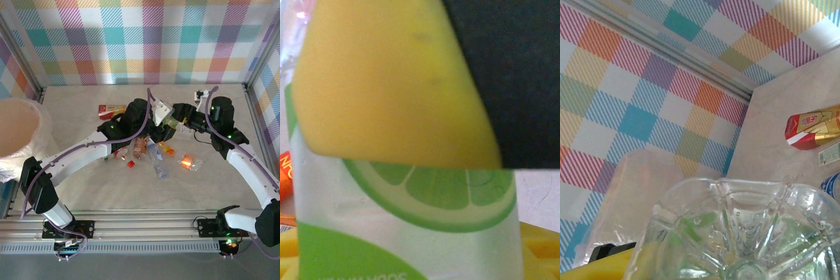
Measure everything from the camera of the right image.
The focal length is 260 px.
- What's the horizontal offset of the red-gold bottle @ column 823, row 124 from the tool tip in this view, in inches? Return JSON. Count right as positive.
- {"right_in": 5.5}
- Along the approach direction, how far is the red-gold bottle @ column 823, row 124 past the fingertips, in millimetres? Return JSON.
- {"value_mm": 344}
